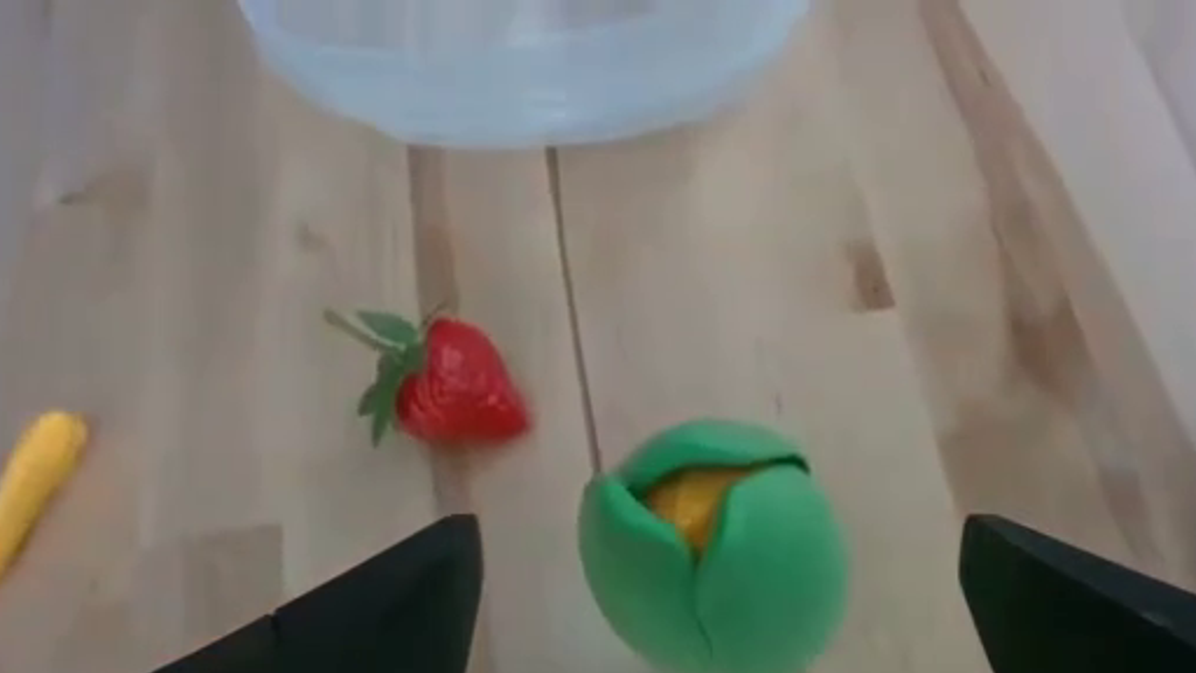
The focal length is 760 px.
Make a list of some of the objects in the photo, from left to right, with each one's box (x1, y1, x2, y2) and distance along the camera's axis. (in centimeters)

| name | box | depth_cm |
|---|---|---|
| clear plastic bowl | [238, 0, 808, 147] | 18.4 |
| red strawberry | [325, 311, 530, 444] | 18.1 |

